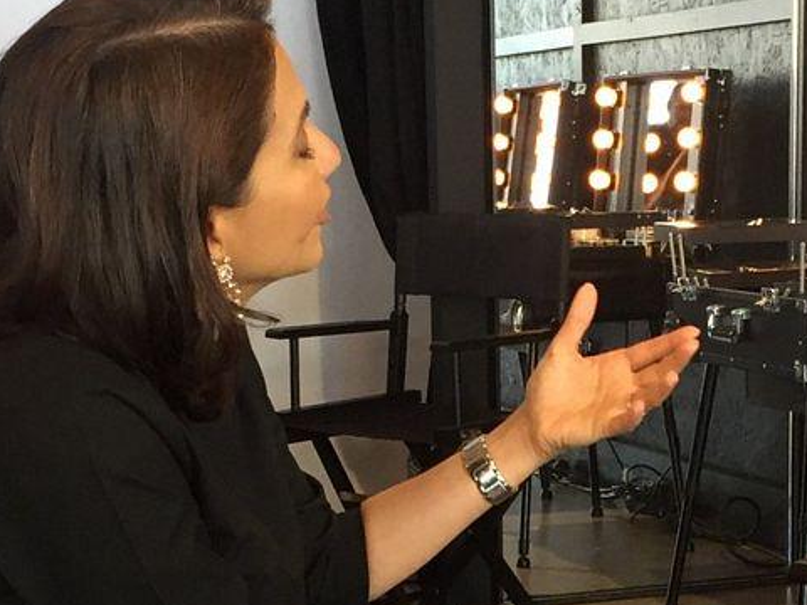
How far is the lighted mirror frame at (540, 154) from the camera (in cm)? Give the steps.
Edges: (540, 84), (540, 211)
Actual span ≈ 38.2 cm
Apparent span = 211 - 84 = 127 px
Focal length ≈ 1960 px
Distance from the camera = focal length * actual span / apparent span = 1960 * 38.2 / 127 = 589.5 cm
